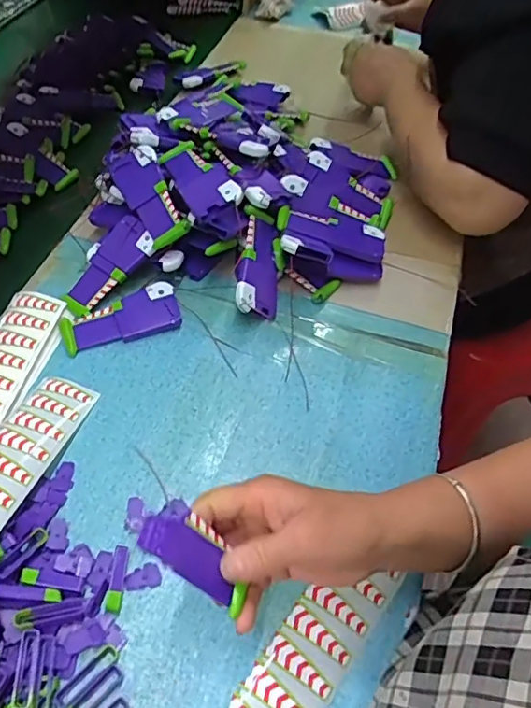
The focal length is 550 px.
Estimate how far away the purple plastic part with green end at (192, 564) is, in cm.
32.9
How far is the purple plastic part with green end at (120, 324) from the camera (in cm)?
55.4
